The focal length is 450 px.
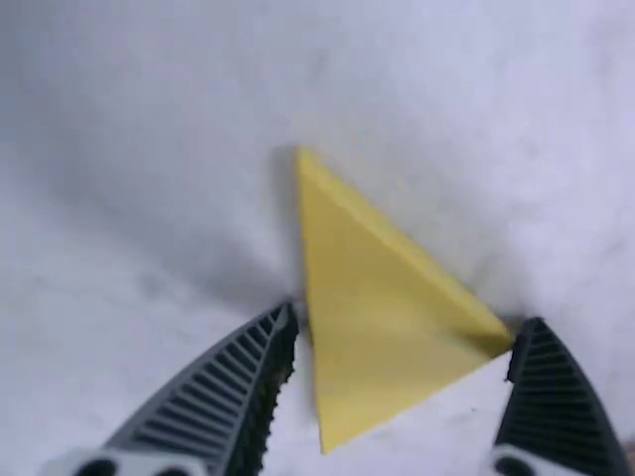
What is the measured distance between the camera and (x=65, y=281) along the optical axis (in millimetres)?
130

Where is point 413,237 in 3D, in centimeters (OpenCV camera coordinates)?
(2.3, 0.0, 10.7)

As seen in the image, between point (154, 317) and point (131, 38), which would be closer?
point (131, 38)

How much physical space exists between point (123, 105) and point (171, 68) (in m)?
0.015

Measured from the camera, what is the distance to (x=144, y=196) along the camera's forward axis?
0.110m

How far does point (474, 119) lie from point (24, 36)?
93mm

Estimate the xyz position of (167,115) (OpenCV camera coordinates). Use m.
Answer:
(-0.032, -0.027, 0.097)

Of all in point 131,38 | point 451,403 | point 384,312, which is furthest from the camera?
point 451,403

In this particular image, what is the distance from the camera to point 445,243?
10.6 cm

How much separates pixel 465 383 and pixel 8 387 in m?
0.161

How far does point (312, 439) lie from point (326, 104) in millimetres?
121

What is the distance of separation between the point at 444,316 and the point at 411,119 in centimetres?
5.2

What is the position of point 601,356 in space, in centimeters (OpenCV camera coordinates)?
(7.7, 3.2, 12.1)

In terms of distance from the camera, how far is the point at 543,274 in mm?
108

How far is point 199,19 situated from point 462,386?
12.0 cm

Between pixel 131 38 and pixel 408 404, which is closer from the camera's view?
pixel 131 38

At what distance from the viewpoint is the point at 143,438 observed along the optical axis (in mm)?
82

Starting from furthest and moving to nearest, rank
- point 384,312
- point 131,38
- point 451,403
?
point 451,403 > point 384,312 > point 131,38

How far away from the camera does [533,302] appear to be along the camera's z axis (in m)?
0.113

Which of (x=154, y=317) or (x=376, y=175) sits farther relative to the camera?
(x=154, y=317)

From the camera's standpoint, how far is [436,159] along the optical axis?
0.311 ft

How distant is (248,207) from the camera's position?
108mm

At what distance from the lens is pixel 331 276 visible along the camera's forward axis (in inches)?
4.43
